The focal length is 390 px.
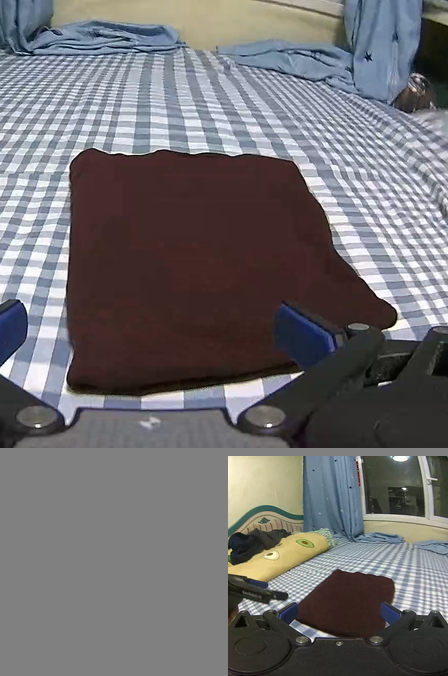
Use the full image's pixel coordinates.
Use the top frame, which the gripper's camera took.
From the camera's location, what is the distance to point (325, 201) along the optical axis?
580mm

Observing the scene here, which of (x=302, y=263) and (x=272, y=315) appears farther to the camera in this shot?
(x=302, y=263)

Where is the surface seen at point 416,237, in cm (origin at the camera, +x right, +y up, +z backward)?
(30.0, -2.2, -54.7)

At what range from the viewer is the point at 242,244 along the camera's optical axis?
1.318 ft

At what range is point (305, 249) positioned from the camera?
1.348 ft

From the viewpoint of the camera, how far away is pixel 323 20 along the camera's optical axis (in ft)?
4.552

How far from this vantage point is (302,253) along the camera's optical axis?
0.406 meters

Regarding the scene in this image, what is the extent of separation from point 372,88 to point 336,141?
1.850ft

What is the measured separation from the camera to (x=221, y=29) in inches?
53.33

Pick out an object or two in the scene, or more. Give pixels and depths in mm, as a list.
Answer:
- folded dark maroon garment [189,266]: 363 mm

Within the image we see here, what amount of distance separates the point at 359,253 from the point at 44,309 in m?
0.378

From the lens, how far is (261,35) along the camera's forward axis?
1.391 metres

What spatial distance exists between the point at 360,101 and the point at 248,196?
0.808 m

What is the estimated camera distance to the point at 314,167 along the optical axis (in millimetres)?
671

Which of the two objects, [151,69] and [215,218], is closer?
[215,218]

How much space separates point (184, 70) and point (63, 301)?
0.892 metres

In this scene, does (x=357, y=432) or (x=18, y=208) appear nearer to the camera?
(x=357, y=432)

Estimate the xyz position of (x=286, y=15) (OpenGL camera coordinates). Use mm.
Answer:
(275, 804, -1362)
